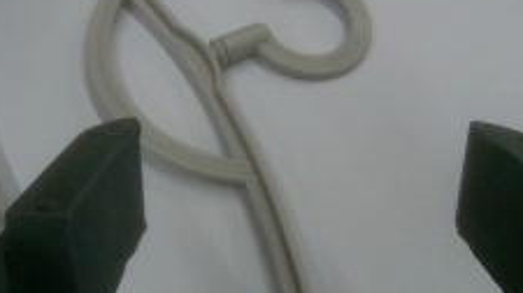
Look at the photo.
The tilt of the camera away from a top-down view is 29°.
